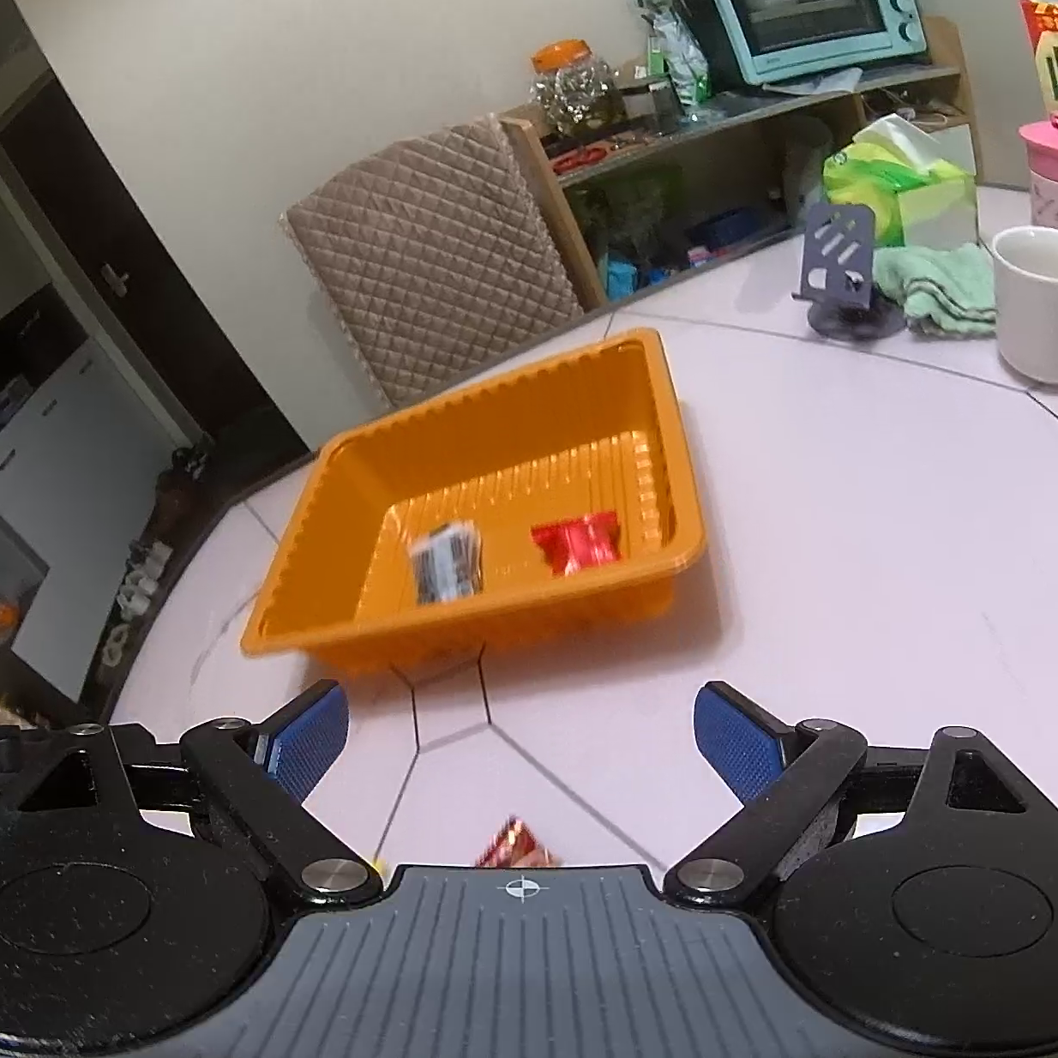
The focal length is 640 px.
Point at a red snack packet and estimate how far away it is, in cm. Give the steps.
Pixel: (587, 541)
Edges: (543, 552), (617, 534)
Span in the image = √((617 - 543)² + (552 - 534)²) = 76 px
Physical span ≈ 4.5 cm
Depth = focal length · physical span / span in the image = 640 · 4.5 / 76 = 37.9 cm
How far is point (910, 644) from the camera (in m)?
0.262
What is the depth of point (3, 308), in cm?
192.4
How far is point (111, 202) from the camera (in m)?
2.234
